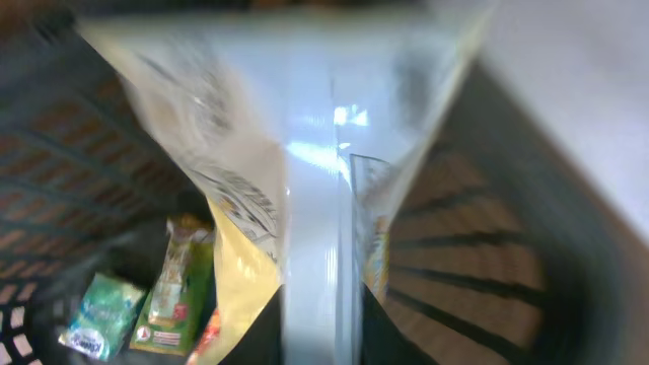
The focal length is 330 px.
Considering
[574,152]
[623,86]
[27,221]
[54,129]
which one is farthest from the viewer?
[574,152]

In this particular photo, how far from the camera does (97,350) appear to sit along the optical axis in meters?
0.316

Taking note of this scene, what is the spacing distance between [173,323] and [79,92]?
0.227m

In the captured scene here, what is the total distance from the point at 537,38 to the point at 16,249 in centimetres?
61.0

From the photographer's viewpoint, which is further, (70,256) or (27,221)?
(70,256)

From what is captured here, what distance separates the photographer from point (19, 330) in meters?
0.314

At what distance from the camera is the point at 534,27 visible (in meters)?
0.430

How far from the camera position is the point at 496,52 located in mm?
495

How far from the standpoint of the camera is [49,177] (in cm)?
21.8

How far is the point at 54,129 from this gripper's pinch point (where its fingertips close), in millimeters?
192

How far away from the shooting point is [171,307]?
1.022 feet

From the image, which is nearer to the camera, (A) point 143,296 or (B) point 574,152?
(A) point 143,296

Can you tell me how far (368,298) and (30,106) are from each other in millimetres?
194

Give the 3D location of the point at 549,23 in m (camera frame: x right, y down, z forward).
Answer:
(0.283, -0.202, 0.413)

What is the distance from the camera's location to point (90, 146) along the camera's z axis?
219 mm

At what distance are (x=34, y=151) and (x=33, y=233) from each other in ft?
0.347

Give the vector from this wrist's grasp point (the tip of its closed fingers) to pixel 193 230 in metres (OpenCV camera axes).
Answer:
(-0.136, 0.015, 0.243)

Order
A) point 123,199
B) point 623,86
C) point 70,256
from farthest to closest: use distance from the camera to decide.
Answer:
1. point 623,86
2. point 70,256
3. point 123,199

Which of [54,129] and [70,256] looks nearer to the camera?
[54,129]

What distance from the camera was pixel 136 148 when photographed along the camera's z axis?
0.840 feet

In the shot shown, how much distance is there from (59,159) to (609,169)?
25.03 inches

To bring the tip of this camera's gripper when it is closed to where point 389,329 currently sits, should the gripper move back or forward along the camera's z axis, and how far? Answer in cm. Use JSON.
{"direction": "back", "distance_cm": 2.6}

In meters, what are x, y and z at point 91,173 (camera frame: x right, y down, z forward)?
(-0.176, -0.007, 0.245)

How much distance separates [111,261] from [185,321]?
0.389ft

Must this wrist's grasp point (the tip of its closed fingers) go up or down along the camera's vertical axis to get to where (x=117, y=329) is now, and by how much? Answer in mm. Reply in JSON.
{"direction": "down", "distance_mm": 110}

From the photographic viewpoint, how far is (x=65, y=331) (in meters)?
0.339

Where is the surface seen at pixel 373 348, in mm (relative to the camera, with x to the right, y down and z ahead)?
(9, 32, 64)
